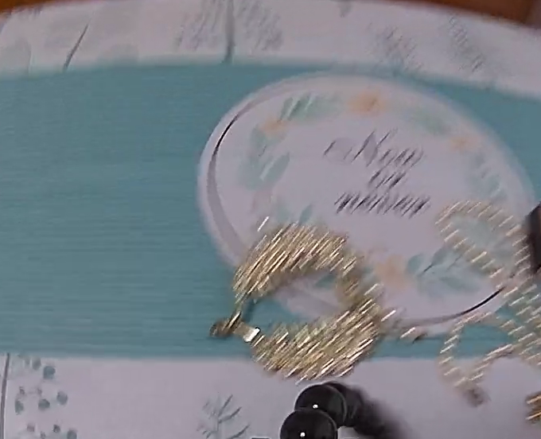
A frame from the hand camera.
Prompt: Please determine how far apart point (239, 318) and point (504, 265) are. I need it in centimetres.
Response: 15.3cm

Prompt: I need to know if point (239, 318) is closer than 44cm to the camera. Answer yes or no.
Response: yes

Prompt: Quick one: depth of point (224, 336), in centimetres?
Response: 22.0cm

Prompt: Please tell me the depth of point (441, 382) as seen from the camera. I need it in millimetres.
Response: 210mm

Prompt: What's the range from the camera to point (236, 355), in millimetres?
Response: 214mm

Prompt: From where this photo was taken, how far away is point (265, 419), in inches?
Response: 7.7in

